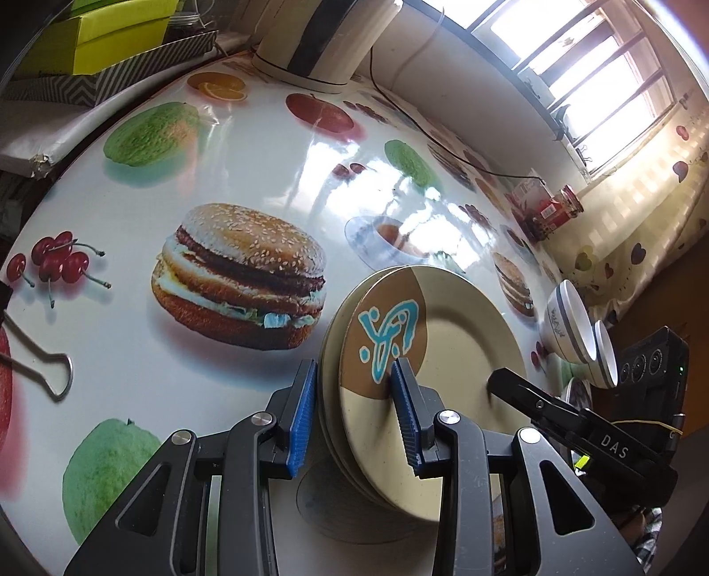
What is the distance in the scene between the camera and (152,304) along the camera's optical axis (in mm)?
103

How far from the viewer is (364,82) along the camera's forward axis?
15.49 inches

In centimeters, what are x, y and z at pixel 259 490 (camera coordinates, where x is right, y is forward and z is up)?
(-2.2, 5.0, -4.6)

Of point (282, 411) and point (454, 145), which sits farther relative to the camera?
point (454, 145)

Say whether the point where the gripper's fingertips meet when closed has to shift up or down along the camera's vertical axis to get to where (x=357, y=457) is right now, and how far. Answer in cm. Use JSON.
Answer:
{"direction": "down", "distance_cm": 2.7}

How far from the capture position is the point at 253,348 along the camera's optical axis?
0.398ft

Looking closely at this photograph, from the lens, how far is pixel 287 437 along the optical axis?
0.234ft

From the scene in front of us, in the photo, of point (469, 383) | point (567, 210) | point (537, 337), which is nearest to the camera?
point (469, 383)

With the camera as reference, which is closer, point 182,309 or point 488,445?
point 488,445

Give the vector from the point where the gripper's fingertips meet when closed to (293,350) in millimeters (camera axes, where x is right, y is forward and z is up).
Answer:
(-29, 1, 9)

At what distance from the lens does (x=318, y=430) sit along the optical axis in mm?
119

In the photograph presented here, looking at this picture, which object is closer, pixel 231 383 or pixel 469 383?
pixel 231 383

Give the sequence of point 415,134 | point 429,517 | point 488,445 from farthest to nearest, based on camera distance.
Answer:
point 415,134 > point 429,517 > point 488,445

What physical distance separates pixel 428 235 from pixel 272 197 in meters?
0.141

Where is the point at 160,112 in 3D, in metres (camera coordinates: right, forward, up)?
(-0.157, 0.142, 0.153)

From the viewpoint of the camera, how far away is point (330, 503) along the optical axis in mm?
104

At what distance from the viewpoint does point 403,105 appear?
1.412 feet

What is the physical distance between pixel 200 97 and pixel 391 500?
1.049 ft

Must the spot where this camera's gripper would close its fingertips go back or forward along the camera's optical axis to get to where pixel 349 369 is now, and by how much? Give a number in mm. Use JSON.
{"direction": "back", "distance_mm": 19}

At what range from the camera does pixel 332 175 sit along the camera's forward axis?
0.671ft

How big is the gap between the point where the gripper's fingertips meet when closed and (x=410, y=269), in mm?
65

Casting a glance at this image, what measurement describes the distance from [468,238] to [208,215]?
25.5 centimetres

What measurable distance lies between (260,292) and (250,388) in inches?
1.93

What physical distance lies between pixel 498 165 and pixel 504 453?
0.719 meters

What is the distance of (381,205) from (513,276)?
0.212 meters

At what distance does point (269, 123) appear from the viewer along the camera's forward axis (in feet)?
0.645

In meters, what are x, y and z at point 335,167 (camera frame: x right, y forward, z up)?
(-0.015, 0.211, 0.110)
